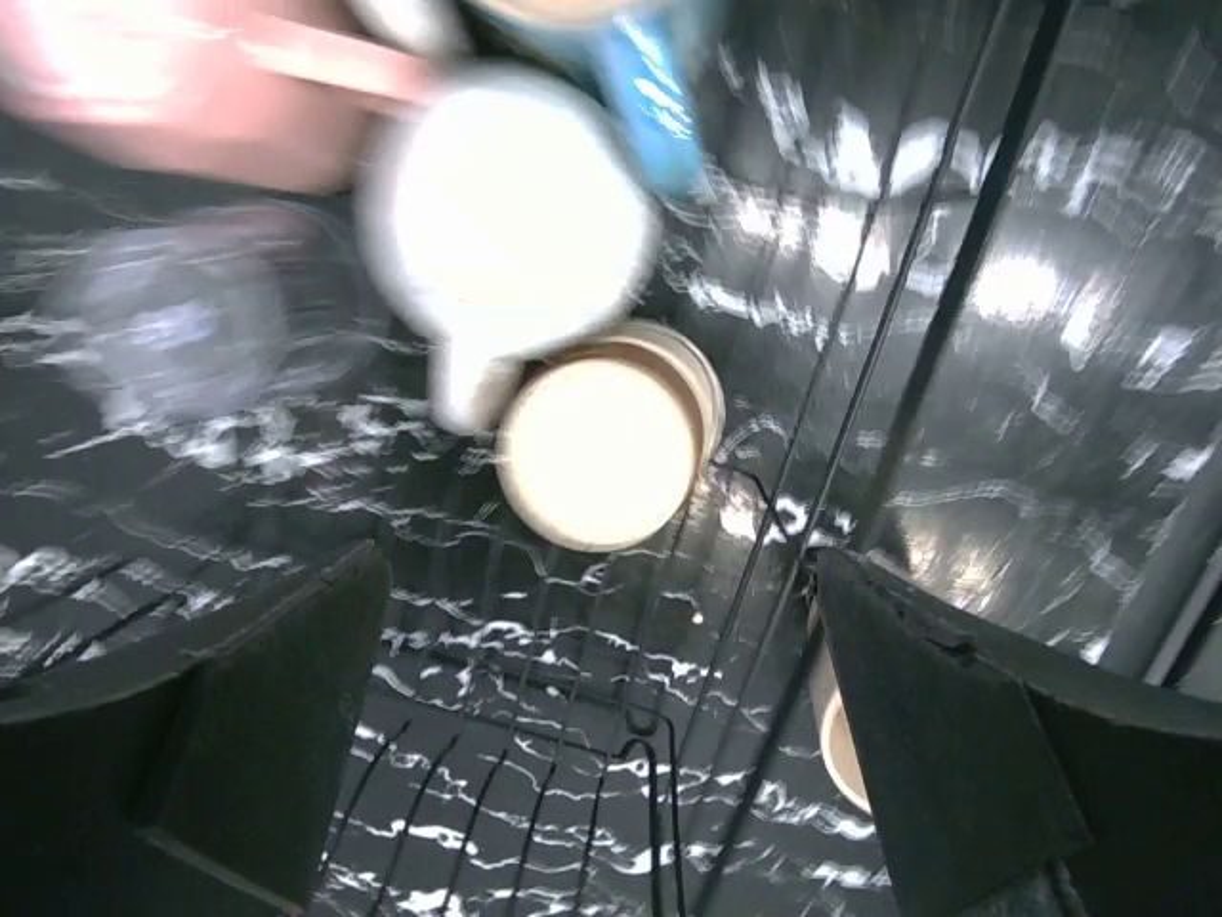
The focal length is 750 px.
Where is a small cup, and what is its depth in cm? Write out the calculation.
Position in the image: (608, 438)
Endpoints: (544, 368), (680, 505)
Apparent size = √((680 - 544)² + (505 - 368)²) = 193 px
Physical size ≈ 6.5 cm
Depth = focal length · physical size / apparent size = 750 · 6.5 / 193 = 25.3 cm
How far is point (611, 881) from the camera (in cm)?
43.9
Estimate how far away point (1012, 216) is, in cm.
31.9
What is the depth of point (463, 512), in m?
0.38
